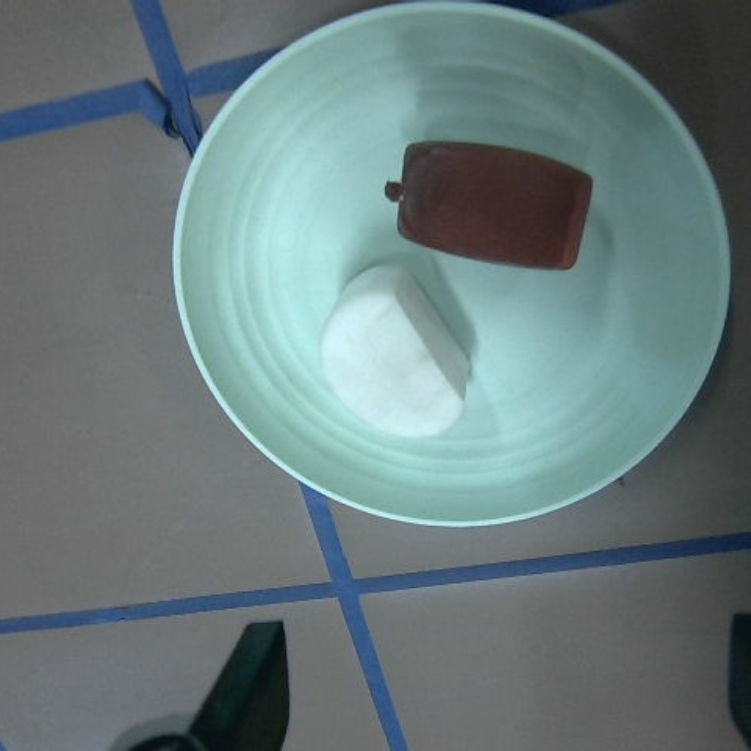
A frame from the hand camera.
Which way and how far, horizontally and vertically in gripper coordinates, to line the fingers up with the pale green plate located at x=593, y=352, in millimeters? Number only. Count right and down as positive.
44, -53

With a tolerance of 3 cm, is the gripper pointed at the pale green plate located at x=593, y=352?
no

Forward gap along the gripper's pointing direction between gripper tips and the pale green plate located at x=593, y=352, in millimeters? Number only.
132

